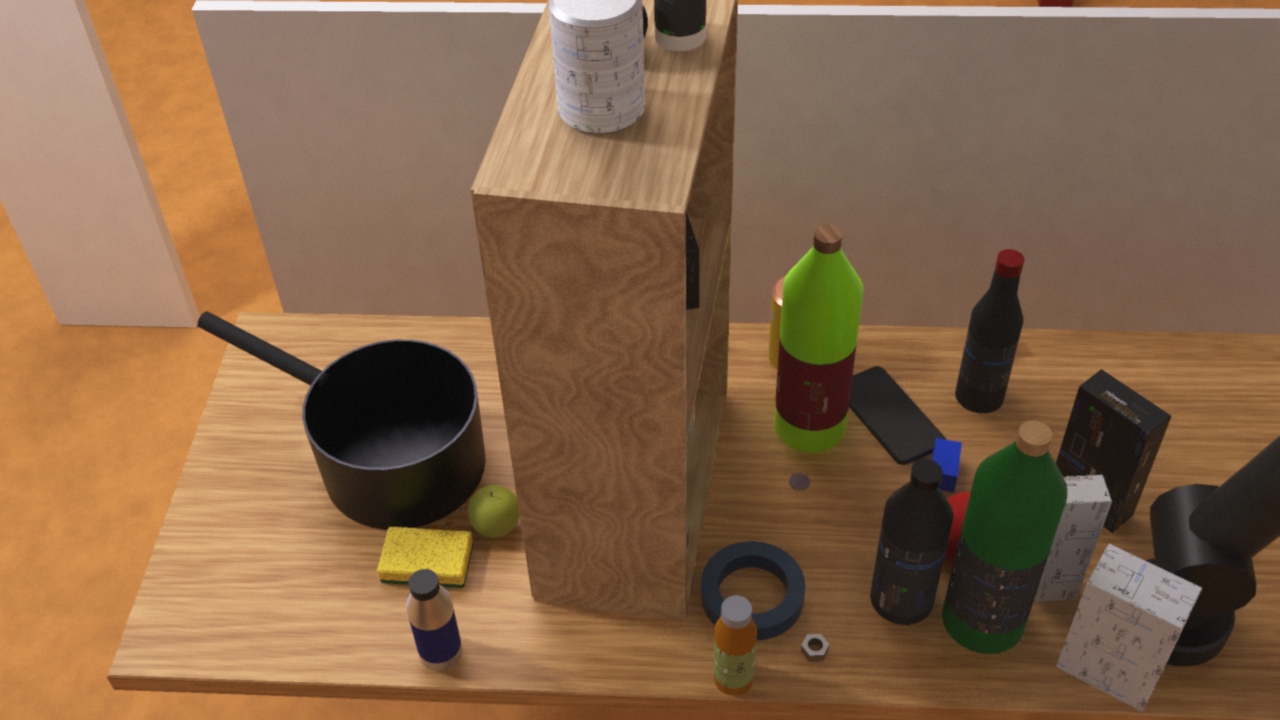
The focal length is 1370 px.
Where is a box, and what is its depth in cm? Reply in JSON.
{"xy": [1113, 441], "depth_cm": 148.3}
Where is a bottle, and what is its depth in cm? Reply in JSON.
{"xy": [817, 345], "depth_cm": 152.0}
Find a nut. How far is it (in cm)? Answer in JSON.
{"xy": [814, 641], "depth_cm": 146.7}
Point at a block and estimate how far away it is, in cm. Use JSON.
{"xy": [948, 462], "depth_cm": 159.9}
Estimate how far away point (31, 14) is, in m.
2.179
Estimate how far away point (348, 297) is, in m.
2.037
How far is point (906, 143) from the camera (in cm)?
177.5
